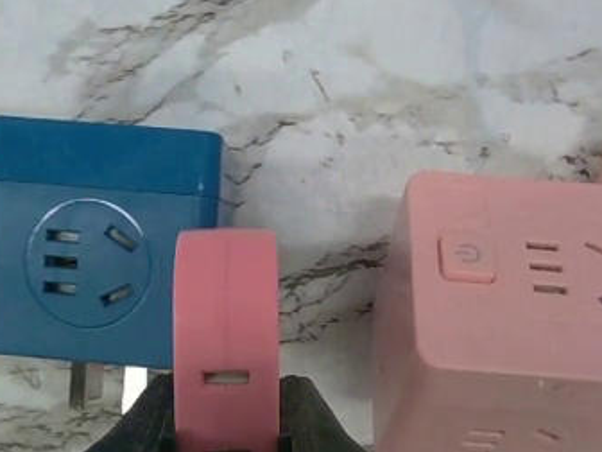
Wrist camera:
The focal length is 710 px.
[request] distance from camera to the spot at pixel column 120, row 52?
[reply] 9.0 inches.
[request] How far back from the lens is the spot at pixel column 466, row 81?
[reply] 9.1 inches.
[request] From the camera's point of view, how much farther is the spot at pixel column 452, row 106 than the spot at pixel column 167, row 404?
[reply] 4.4 inches.
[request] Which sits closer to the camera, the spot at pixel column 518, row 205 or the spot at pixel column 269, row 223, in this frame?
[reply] The spot at pixel column 518, row 205.
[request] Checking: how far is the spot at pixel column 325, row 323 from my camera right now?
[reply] 9.0 inches.
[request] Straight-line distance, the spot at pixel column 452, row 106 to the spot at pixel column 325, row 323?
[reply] 3.1 inches.
